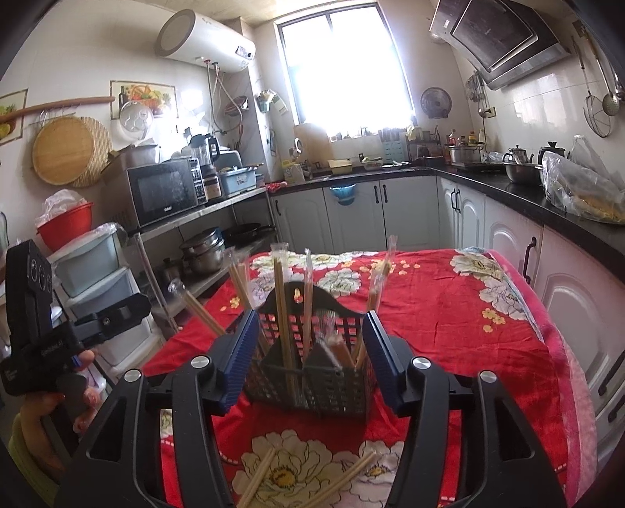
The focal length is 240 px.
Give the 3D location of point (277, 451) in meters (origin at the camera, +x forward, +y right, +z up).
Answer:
(0.209, -0.039, -0.226)

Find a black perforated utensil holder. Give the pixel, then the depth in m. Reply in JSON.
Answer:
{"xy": [313, 375], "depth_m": 0.219}

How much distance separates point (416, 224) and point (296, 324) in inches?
59.78

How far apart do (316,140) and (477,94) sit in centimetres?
151.6

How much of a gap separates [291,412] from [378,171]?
5.480 ft

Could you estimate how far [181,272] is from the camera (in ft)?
3.924

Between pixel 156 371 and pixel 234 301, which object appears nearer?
pixel 156 371

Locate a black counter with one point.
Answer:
(547,203)

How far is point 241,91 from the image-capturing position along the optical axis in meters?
1.712

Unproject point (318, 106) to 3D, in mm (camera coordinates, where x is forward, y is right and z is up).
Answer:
(1976, 77, 1448)

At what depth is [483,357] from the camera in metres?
0.245

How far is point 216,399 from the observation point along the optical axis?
0.062m

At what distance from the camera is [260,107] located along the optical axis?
1839 millimetres

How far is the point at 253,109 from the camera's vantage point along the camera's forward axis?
1778 mm

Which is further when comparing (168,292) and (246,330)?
(168,292)

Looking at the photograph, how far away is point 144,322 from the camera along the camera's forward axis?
802mm

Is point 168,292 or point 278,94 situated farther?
point 278,94

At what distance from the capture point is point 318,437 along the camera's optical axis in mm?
223

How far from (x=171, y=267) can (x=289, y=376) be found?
3.861ft
